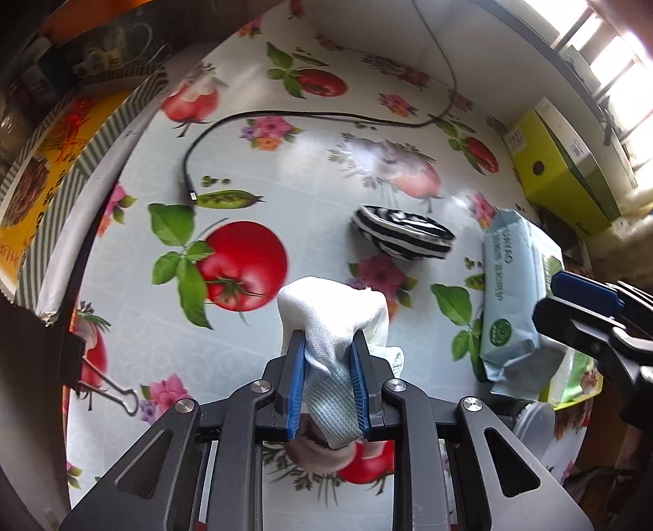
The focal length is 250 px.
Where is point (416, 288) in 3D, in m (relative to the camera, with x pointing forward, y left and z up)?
(0.196, -0.074, -0.012)

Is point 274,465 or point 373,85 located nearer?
point 274,465

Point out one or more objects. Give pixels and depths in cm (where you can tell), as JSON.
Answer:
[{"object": "yellow-green box", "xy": [559, 163]}, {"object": "black cable", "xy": [285, 113]}, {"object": "rolled black-and-white striped sock", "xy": [402, 239], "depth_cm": 17.1}, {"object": "binder clip", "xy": [102, 388]}]

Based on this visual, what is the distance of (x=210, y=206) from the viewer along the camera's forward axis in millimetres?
179

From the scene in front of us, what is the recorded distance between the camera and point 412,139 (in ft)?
0.82

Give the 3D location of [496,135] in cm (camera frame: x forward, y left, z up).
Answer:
(32.4, -31.2, 25.1)

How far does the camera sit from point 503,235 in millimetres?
192

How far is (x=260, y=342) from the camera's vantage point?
16.2cm

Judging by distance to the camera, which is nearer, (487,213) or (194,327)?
(194,327)

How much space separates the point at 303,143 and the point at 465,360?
0.25 meters

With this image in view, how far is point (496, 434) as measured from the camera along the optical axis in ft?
0.16

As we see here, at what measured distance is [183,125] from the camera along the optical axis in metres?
0.18

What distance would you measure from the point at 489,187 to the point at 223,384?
357 millimetres

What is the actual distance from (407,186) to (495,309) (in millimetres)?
142

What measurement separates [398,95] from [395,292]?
0.938 ft

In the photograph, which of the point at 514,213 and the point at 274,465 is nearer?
the point at 274,465

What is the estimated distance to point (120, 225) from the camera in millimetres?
154

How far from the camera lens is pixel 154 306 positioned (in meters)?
0.15
